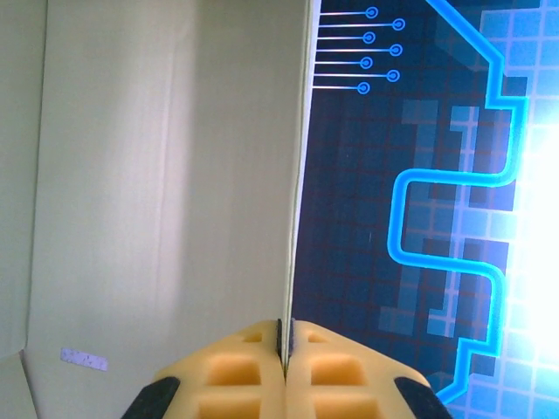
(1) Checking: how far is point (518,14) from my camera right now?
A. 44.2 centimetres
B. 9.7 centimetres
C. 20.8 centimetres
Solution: A
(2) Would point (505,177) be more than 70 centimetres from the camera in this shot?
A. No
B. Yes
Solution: A
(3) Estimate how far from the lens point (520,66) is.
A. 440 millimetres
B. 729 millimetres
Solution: A
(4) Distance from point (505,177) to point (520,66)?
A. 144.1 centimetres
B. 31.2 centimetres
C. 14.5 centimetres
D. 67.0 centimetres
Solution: C
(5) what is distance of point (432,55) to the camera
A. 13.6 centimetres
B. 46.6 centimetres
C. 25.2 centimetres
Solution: B
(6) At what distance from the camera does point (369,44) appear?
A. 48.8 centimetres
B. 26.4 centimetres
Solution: A
